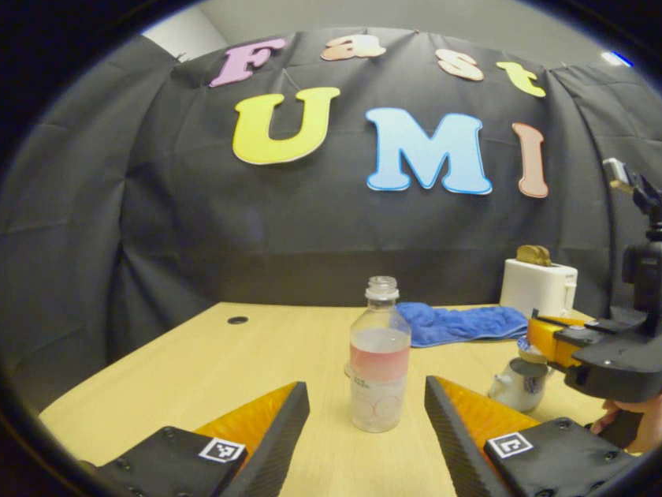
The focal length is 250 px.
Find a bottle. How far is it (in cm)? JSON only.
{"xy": [379, 364], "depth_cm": 23.5}
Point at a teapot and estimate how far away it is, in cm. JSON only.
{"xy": [519, 383], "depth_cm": 25.6}
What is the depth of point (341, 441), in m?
0.244
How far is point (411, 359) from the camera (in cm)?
44.9
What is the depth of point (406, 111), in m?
0.627
